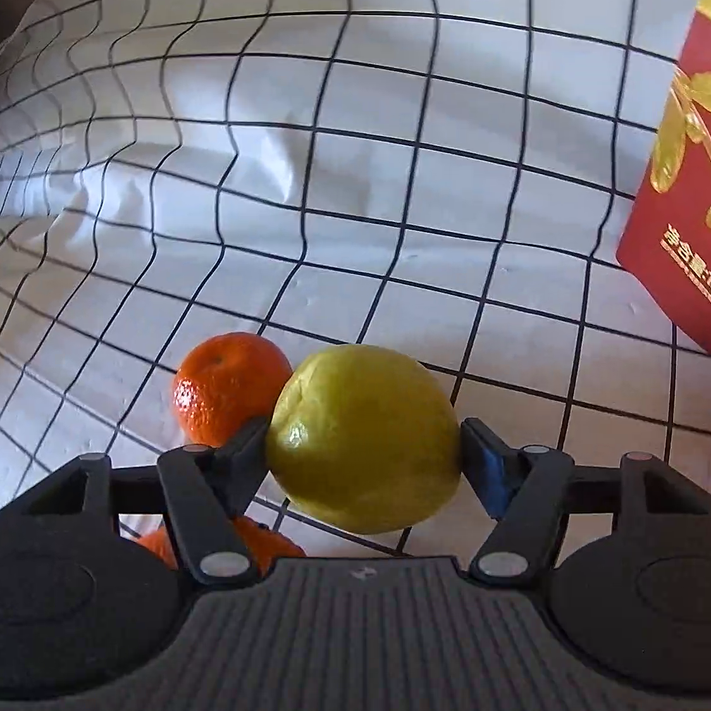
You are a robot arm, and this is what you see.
Would you say the yellow-green lemon is wider than 4.7 inches?
nope

